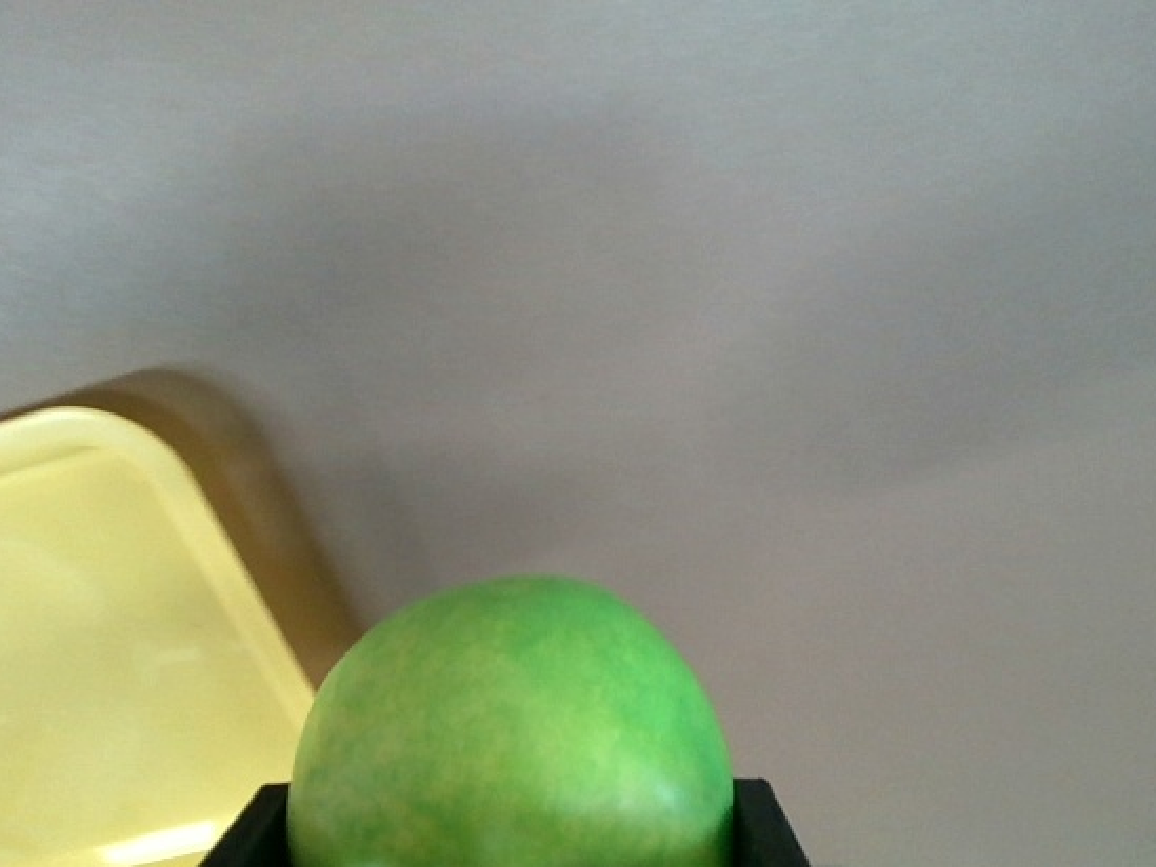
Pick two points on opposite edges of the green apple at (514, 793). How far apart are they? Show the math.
Physical size ≈ 7.4 cm
Opposite edges: (291, 793), (731, 793)
Size in pixels = 731 − 291 = 440 px
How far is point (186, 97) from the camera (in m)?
0.25
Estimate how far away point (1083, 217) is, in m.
0.27
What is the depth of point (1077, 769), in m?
0.40
